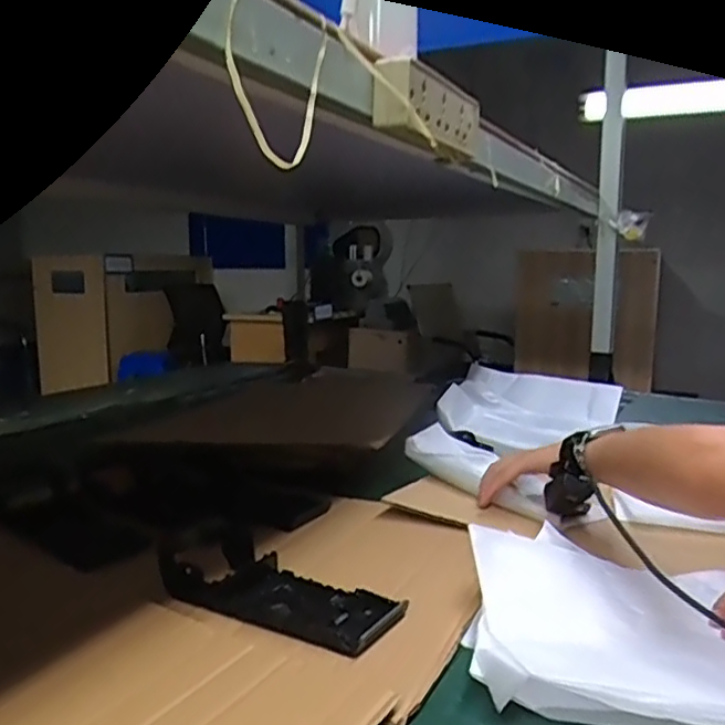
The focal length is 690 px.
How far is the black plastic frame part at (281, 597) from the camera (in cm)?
58.1
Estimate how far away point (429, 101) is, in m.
0.550
